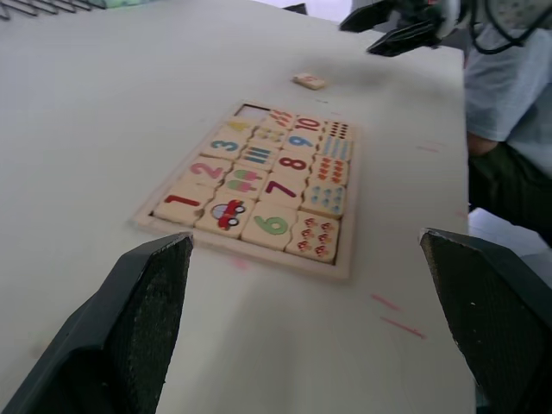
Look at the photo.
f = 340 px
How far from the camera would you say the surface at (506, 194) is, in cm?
roughly 82.1 cm
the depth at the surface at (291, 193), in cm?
roughly 23.3 cm
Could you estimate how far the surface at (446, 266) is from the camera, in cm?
roughly 8.8 cm
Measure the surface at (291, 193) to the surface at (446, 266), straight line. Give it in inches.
roughly 5.9 in
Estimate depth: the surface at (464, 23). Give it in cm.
roughly 39.0 cm
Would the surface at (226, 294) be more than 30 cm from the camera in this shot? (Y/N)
N
